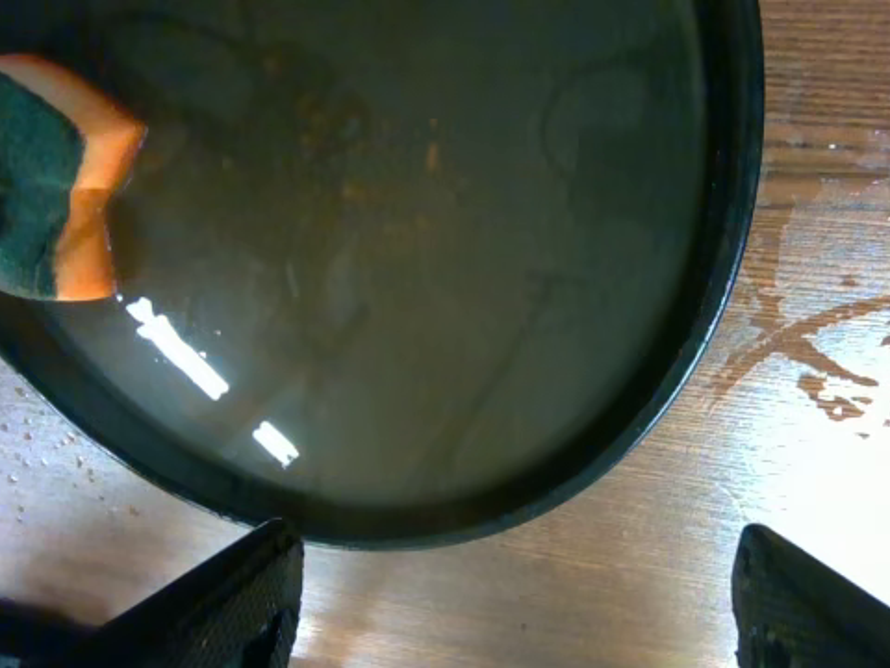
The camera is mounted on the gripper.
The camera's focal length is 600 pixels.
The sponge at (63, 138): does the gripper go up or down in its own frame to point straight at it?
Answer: up
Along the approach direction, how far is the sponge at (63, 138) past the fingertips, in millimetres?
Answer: ~166 millimetres
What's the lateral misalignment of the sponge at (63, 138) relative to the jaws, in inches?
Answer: 6.8 inches to the left
